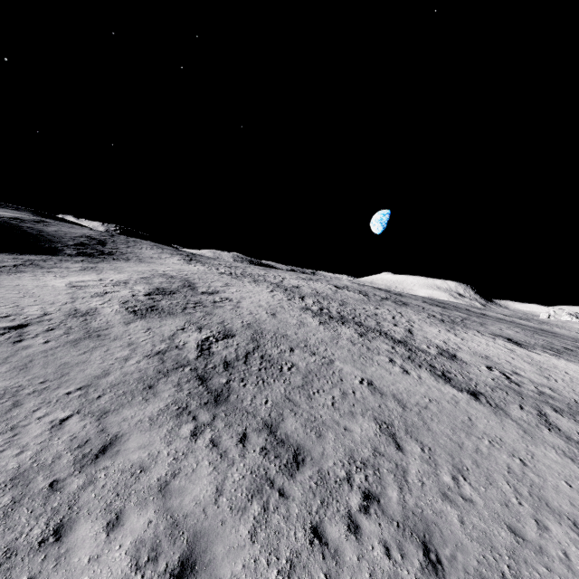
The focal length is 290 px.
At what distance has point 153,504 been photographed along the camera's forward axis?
23.7 ft

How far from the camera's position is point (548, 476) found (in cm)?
1065

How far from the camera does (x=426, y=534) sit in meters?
7.71

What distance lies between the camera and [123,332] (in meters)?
16.6

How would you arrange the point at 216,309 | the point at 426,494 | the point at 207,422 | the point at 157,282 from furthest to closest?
1. the point at 157,282
2. the point at 216,309
3. the point at 207,422
4. the point at 426,494

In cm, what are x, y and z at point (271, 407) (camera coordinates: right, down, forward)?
(-73, 491, 1205)

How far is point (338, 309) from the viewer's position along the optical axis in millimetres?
34344

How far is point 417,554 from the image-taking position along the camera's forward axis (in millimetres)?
7160

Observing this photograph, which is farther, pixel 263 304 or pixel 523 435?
pixel 263 304

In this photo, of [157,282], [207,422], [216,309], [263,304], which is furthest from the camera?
[157,282]

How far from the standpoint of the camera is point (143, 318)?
1931 centimetres

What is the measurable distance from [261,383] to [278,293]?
25130 mm

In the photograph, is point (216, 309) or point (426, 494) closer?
point (426, 494)

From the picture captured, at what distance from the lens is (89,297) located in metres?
22.1

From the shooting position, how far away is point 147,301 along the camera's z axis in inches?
925

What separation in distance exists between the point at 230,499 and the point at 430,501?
5982 mm

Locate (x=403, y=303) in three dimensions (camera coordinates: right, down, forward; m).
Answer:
(21.21, 2.62, 54.09)

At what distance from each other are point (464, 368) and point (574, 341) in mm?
36249

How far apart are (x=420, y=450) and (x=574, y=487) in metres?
5.33

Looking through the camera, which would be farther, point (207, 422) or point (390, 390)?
point (390, 390)

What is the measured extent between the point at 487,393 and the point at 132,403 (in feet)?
60.9

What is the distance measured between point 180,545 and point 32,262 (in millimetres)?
38683

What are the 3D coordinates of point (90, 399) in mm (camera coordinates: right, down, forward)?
(-7213, 3993, 10516)
